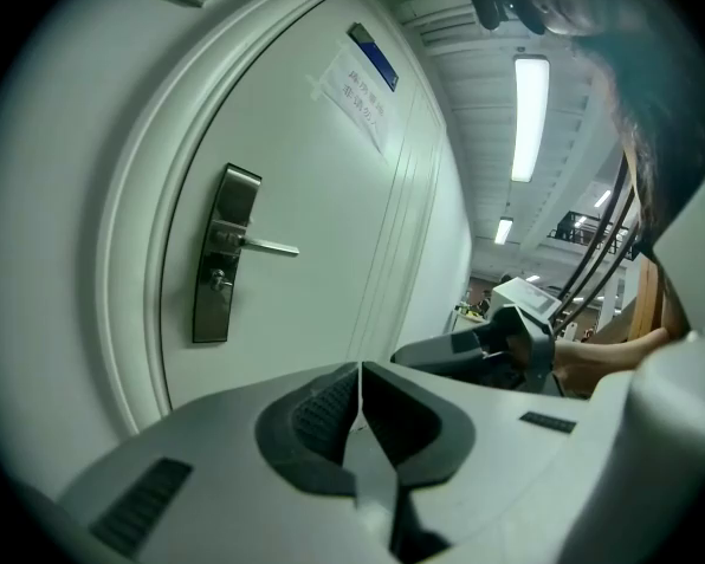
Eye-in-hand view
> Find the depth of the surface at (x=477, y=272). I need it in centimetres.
around 367.2cm
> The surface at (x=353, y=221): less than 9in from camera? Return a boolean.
false
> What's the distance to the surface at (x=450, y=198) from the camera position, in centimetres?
around 122.9cm
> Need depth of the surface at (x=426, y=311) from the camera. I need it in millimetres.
around 1394mm
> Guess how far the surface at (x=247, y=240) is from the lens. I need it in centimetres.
around 25.0cm
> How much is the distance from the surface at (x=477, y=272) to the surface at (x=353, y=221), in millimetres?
around 4319mm
